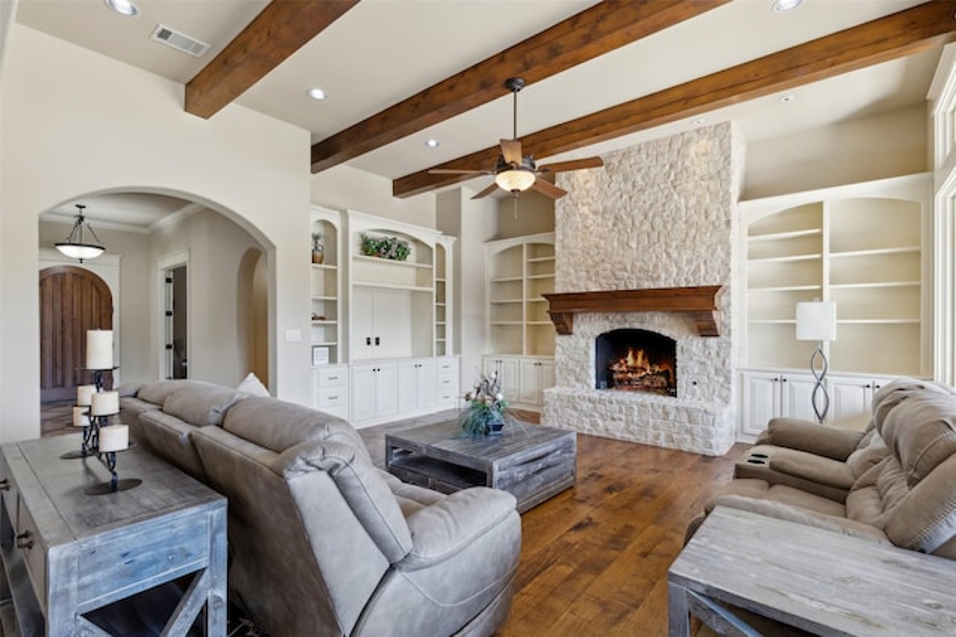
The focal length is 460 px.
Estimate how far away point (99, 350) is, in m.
1.78
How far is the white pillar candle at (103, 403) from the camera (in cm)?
176.3
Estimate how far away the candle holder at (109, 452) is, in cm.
163.9
